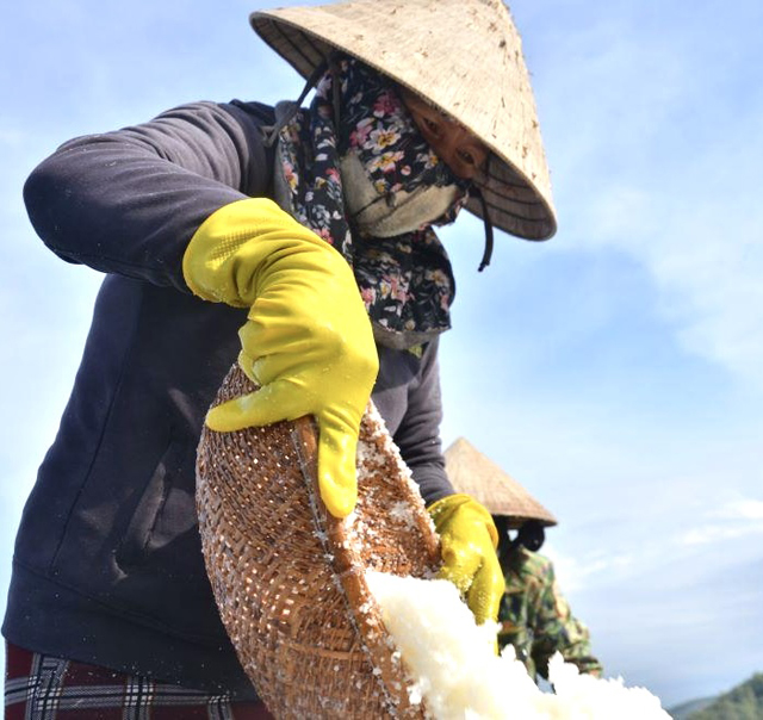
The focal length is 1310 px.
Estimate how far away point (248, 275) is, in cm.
102.8
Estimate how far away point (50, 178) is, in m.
1.115
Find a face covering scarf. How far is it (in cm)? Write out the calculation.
Position in the image: (394, 180)
Endpoints: (327, 73), (427, 340)
Size in pixels = sqrt((427 - 327)^2 + (340 - 73)^2) = 285 px
True size: about 30.8 cm
Depth = focal length * true size / size in pixels = 1310 * 30.8 / 285 = 141.6 cm
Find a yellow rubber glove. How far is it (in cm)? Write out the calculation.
Position in the image: (290, 331)
Endpoints: (237, 203), (354, 506)
Size in pixels = sqrt((354 - 237)^2 + (506 - 203)^2) = 325 px
True size: about 24.9 cm
Depth = focal length * true size / size in pixels = 1310 * 24.9 / 325 = 100.4 cm
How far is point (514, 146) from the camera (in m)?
1.429
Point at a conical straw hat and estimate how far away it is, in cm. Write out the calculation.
Position in the image: (491, 485)
Endpoints: (445, 451), (546, 526)
Size in pixels = sqrt((546 - 445)^2 + (526 - 451)^2) = 126 px
True size: about 34.1 cm
Depth = focal length * true size / size in pixels = 1310 * 34.1 / 126 = 354.5 cm
